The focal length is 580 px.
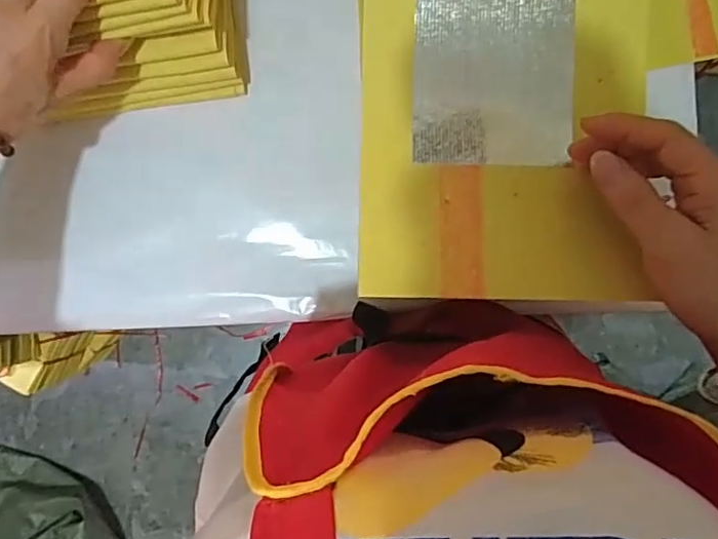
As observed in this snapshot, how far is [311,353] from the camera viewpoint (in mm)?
411

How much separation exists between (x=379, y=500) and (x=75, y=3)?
0.980ft

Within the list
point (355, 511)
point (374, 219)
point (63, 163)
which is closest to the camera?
point (355, 511)

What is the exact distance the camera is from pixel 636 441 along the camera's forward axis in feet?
0.718

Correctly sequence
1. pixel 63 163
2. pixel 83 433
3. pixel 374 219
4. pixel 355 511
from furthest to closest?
pixel 83 433 → pixel 63 163 → pixel 374 219 → pixel 355 511

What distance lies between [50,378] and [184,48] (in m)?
0.914

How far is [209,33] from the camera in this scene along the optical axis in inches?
14.60

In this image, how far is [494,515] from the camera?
0.177 meters

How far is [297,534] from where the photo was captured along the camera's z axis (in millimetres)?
173

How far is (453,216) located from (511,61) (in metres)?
0.094

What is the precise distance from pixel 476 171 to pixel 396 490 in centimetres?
17.9

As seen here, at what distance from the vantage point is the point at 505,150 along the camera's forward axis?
0.313m

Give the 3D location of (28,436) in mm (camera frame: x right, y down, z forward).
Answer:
(-720, 363, 1320)

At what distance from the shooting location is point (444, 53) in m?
0.313

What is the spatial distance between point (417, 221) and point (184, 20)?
0.184m

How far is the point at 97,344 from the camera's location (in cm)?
119.0

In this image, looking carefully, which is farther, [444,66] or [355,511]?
[444,66]

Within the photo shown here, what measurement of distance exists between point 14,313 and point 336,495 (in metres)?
0.353

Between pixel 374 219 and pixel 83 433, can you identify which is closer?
pixel 374 219

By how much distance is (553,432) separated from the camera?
8.31 inches

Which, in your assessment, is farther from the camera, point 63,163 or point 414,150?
point 63,163

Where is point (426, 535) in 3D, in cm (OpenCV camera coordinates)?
(2.0, 7.6, 17.1)

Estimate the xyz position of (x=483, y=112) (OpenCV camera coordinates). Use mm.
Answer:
(70, -87, 314)
